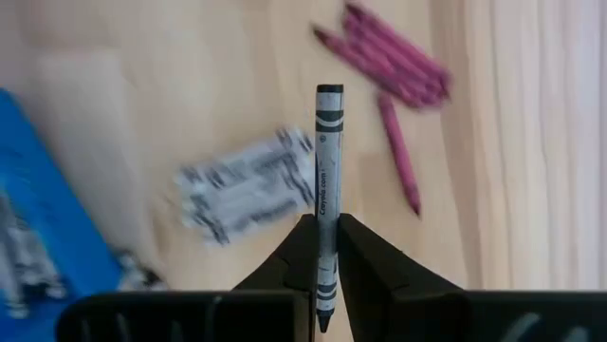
Give the depth of the silvery grey paper-wrapped crayon seen at 327,180 relative to the camera. In cm, please.
9.6 centimetres
Give the depth of the surface at 227,227 relative to the camera. In cm, please.
19.2 centimetres
Give the depth of the surface at 45,266 relative to the camera. In cm, please.
17.2 centimetres
Give the depth of the surface at 113,110 relative to the camera. In cm, please.
17.9 centimetres
Give the depth of the surface at 197,193 relative to the camera. In cm, please.
18.7 centimetres
Give the depth of the surface at 390,70 relative to the camera. In cm, please.
20.2 centimetres
Is the surface at 258,218 set back farther from the camera than the surface at 543,206?
no
